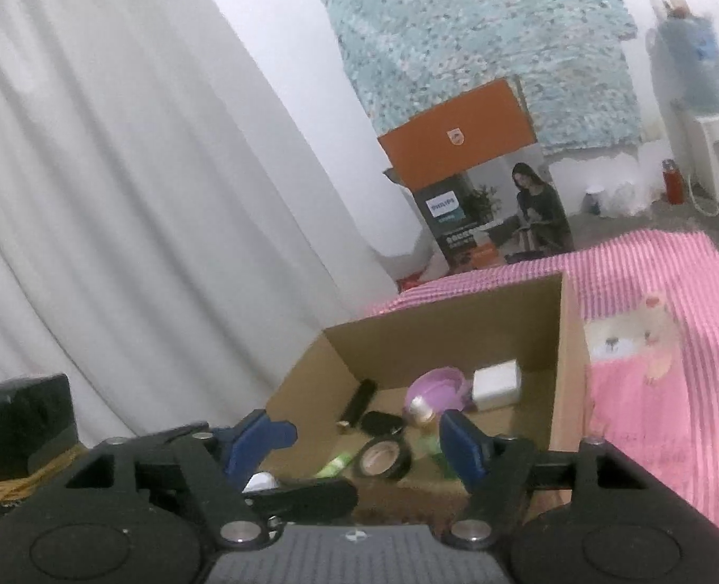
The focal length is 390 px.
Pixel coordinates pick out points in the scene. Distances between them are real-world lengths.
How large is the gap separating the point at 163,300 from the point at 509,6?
5.695ft

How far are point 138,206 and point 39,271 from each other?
39.8cm

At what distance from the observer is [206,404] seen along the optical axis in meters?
1.22

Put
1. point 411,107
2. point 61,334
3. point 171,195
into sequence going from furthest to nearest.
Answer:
point 411,107
point 171,195
point 61,334

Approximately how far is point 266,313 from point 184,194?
1.753ft

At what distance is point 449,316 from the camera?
0.40 metres

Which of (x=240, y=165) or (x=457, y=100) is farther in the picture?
(x=240, y=165)

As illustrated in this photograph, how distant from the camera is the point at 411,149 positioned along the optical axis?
43.67 inches

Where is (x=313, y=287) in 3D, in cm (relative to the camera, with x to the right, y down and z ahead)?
(-18.3, -1.8, 156.3)

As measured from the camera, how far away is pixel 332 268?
5.554 ft

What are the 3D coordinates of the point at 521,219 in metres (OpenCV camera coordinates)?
(0.493, -0.228, 1.126)

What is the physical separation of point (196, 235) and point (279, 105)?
57.4 centimetres

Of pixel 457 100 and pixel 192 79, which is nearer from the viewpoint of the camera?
pixel 457 100

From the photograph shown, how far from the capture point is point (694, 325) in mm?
277

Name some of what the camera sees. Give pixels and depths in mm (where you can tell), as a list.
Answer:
- black oval case [381,424]: 427 mm
- black tape ring [384,457]
- white block [496,384]: 361 mm
- black cylinder [360,407]: 476 mm
- purple lid [439,388]: 429 mm
- cardboard box [569,364]: 241 mm

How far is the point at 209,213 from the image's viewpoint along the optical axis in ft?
4.32

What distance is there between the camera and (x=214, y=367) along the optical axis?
1268mm

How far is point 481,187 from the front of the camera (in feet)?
3.66
